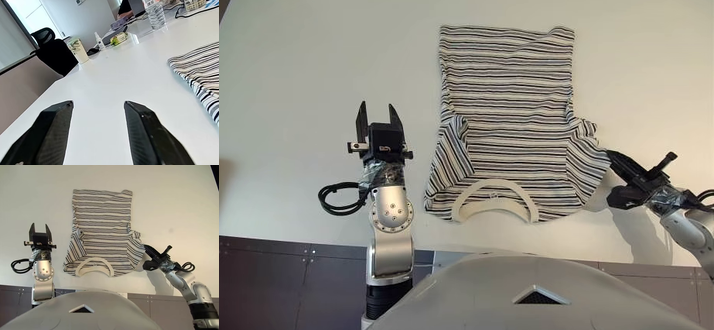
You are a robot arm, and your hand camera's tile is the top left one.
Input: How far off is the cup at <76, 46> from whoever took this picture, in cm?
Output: approximately 84.0 centimeters
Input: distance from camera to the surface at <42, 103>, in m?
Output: approximately 0.647 meters
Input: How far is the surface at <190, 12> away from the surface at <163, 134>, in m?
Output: approximately 0.748 meters
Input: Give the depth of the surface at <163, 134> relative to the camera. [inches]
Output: approximately 2.4 inches
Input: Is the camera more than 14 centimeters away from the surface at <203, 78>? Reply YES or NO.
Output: YES
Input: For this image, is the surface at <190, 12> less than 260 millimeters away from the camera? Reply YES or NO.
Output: NO
